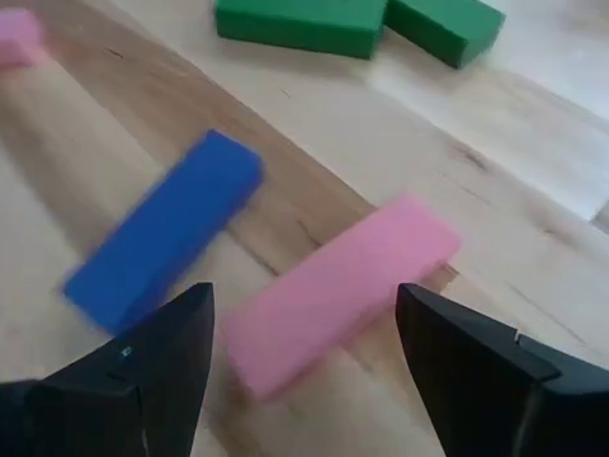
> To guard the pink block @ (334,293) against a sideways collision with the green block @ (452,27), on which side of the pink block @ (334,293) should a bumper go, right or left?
Right
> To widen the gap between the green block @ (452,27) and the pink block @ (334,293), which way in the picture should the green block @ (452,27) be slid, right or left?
Right
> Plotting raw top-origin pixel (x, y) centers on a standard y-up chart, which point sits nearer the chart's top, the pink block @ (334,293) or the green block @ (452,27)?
The pink block
